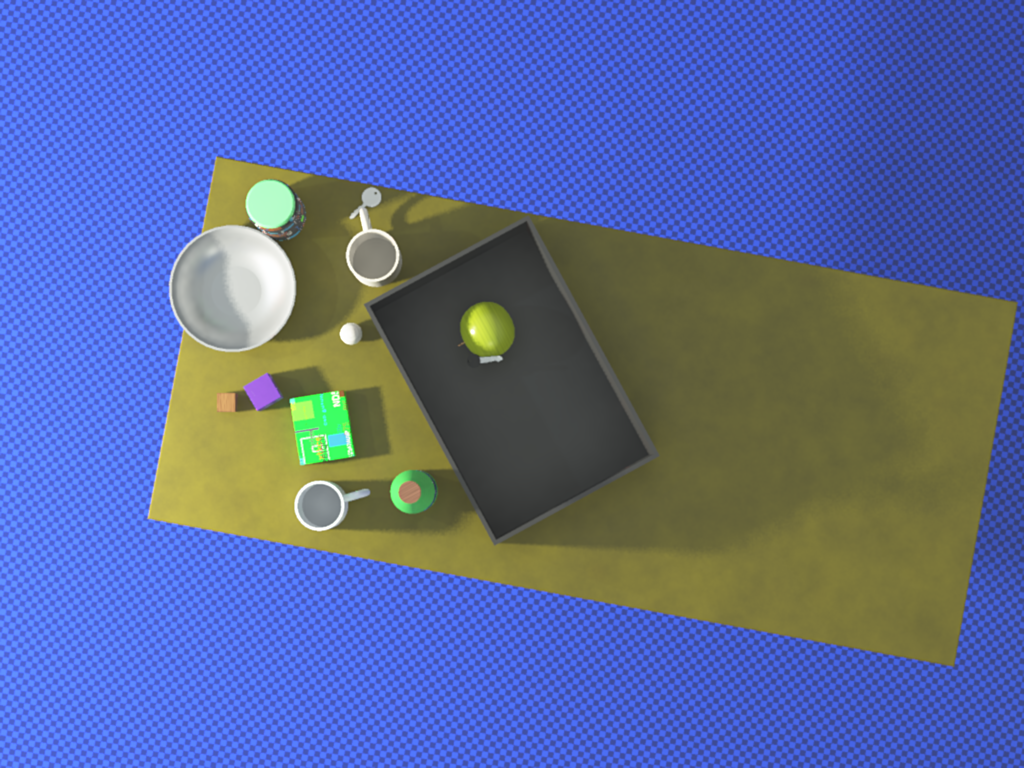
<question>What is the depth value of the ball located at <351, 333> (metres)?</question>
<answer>3.24</answer>
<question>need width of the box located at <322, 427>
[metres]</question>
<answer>0.08</answer>
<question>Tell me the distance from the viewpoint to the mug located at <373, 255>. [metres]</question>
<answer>3.27</answer>
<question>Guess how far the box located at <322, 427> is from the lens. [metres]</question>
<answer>3.24</answer>
